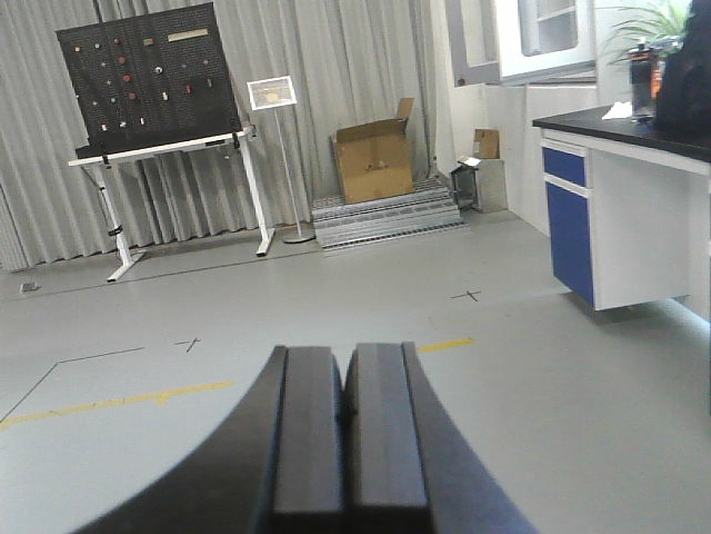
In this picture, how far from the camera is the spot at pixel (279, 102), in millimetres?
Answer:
3637 mm
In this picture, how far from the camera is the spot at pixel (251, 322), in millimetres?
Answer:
2639 mm
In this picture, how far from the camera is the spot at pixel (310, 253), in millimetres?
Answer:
3581 mm
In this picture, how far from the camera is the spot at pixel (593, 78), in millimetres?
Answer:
2300 mm
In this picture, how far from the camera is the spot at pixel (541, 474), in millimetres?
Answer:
1382 mm
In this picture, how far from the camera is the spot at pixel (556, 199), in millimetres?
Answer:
2163 mm
